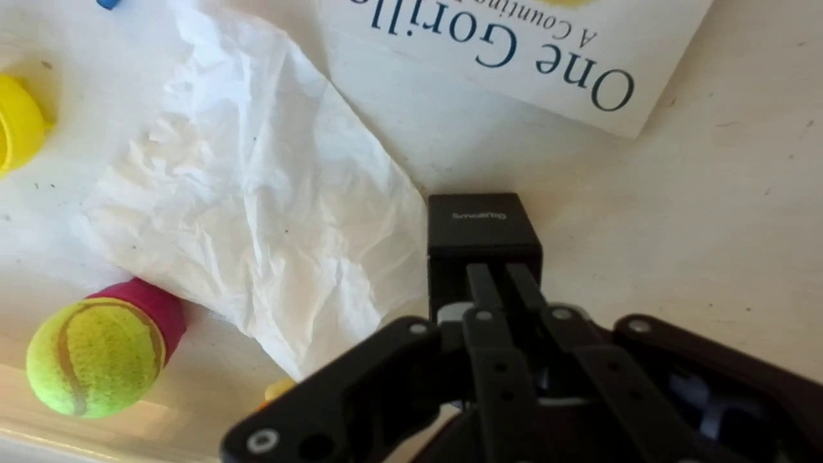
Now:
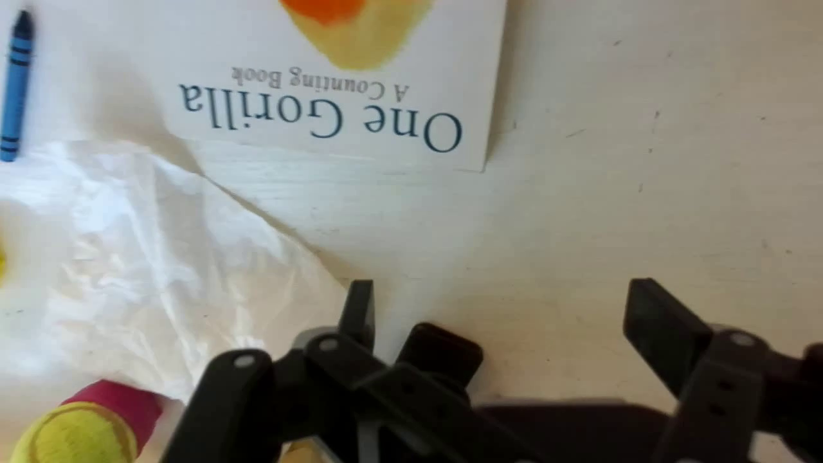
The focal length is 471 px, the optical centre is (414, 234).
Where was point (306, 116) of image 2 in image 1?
[477, 39]
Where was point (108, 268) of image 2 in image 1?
[188, 156]
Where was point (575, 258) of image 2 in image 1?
[680, 249]
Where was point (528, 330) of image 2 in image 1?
[607, 313]
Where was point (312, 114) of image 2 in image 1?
[485, 39]
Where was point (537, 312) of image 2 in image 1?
[622, 296]
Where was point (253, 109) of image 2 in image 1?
[423, 17]
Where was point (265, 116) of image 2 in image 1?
[433, 27]
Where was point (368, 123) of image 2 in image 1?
[539, 62]
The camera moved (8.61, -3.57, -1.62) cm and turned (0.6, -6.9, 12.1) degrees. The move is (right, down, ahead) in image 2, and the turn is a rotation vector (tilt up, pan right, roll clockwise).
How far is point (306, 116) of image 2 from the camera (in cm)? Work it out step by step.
Match in image 1: (477, 39)
Lens distortion: small
With the camera's turn undone = (477, 39) rotated by (-0.6, 6.9, -12.1) degrees = (492, 26)
Shift in x = 492 − 306 = 186 px
Pixels from centre = 492 − 414 = 78 px
Depth = (focal length × move right − pixels from centre × move ahead) / shift = (471 × 8.61 − 78 × (-1.62)) / 186 = (4055.31 − (-126.36)) / 186 = 4181.67 / 186 = 22.5 cm
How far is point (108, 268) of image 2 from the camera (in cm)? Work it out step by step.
Match in image 1: (188, 156)
Lens distortion: small
With the camera's turn undone = (188, 156) rotated by (-0.6, 6.9, -12.1) degrees = (244, 206)
Shift in x = 244 − 108 = 136 px
Pixels from centre = 244 − 414 = -170 px
Depth = (focal length × move right − pixels from centre × move ahead) / shift = (471 × 8.61 − (-170) × (-1.62)) / 136 = (4055.31 − 275.4) / 136 = 3779.91 / 136 = 27.8 cm
